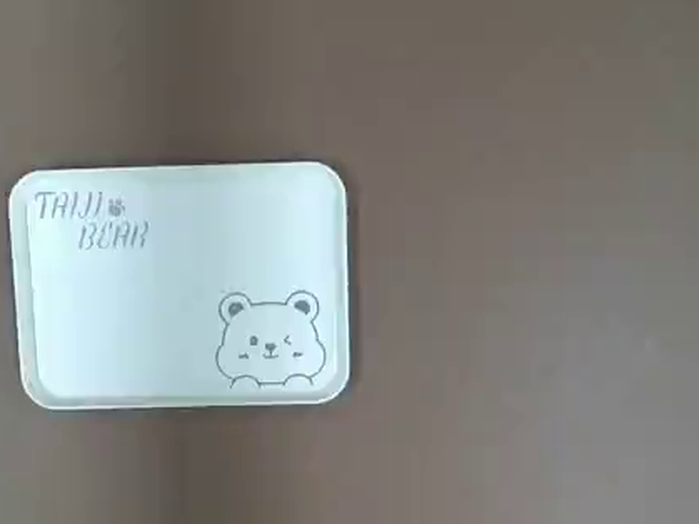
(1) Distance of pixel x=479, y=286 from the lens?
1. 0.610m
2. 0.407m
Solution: 1
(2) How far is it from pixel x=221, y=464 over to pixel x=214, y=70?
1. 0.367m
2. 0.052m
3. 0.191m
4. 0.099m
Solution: 1
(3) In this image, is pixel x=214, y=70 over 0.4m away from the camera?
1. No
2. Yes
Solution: 2
